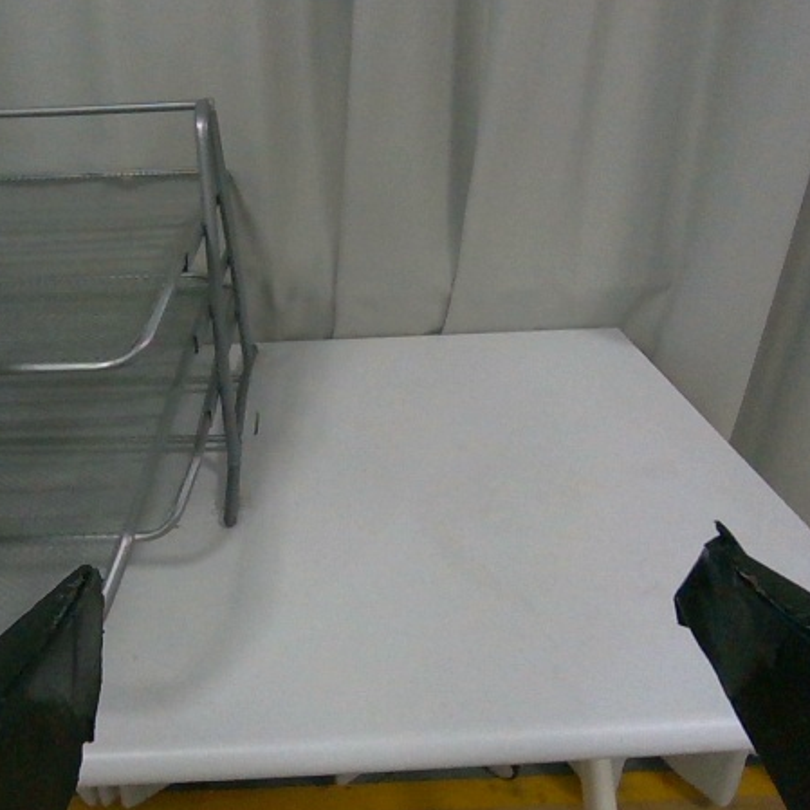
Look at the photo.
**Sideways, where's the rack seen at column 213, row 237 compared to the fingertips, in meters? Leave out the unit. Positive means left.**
0.074

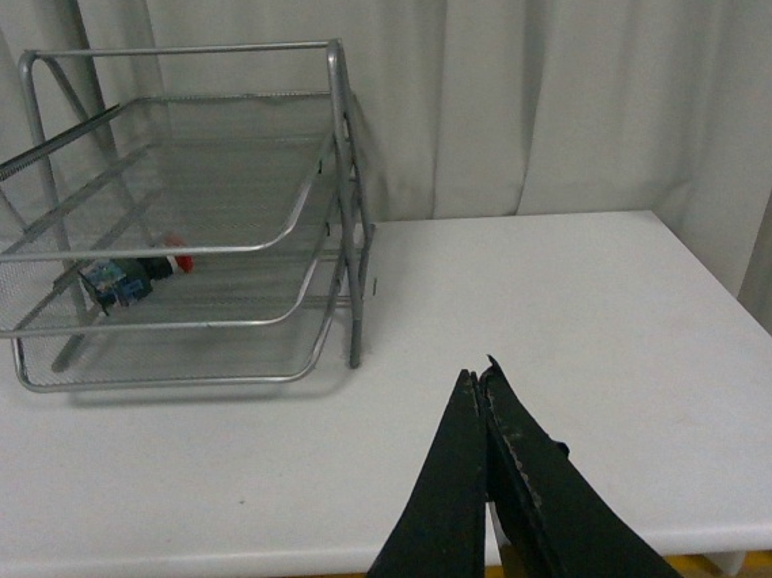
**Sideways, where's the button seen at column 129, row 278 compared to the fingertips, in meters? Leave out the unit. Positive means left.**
0.237

